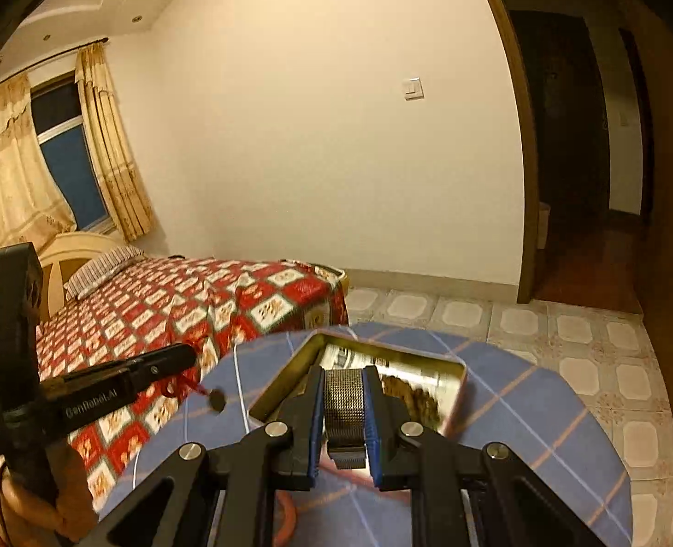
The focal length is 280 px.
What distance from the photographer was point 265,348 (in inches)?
16.62

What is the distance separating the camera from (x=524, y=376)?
257 millimetres

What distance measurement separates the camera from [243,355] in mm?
413

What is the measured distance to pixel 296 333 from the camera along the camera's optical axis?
45.5cm

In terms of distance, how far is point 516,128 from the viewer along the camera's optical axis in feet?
2.837

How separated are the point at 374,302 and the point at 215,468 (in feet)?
4.921

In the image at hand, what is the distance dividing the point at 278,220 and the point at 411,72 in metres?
1.182

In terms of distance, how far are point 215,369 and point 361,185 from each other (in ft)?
3.883

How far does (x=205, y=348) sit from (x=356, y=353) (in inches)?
11.21

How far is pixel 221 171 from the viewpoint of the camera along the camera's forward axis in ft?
5.914

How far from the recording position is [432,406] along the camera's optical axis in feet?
0.775

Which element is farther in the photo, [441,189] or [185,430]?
[441,189]

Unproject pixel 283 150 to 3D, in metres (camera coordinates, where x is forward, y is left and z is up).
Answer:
(1.485, 0.300, 0.701)

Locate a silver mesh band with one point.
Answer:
[344, 397]

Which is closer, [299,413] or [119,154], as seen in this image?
[299,413]

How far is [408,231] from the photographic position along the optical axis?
137.4cm

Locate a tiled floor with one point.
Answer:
(591, 365)

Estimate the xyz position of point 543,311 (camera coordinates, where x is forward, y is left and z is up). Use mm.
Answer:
(1103, -1008, -160)

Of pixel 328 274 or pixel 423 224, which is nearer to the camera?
pixel 328 274
